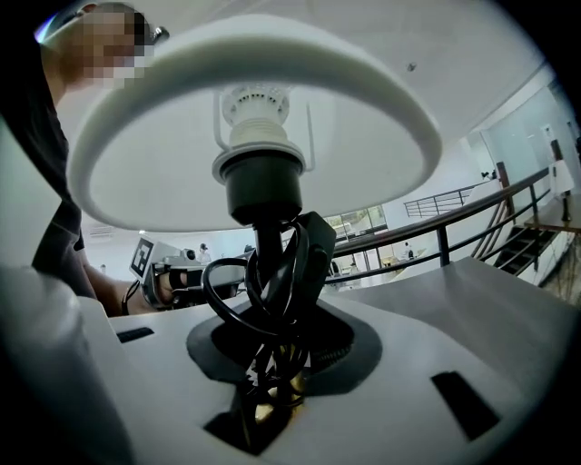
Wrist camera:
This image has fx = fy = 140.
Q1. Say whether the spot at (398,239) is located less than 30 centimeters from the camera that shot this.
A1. no

